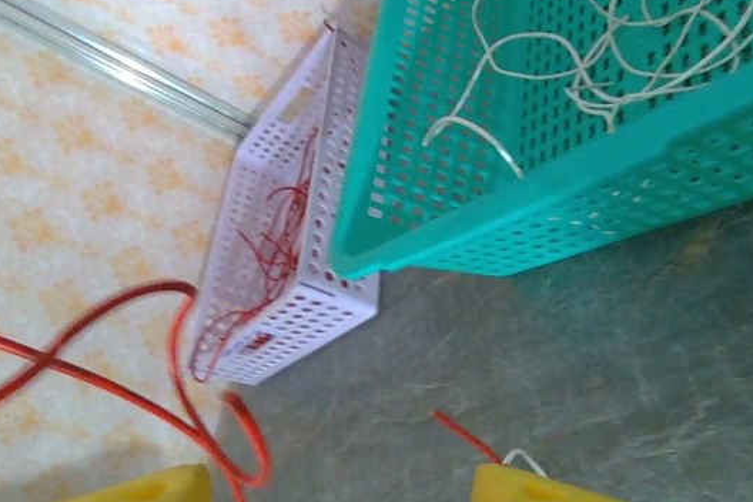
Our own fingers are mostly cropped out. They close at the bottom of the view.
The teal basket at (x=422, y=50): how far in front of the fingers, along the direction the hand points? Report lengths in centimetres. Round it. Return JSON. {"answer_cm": 36}
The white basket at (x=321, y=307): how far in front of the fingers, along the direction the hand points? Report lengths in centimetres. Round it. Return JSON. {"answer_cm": 33}
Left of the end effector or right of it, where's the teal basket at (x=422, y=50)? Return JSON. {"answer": "right"}
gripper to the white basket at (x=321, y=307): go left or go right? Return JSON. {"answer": "left"}
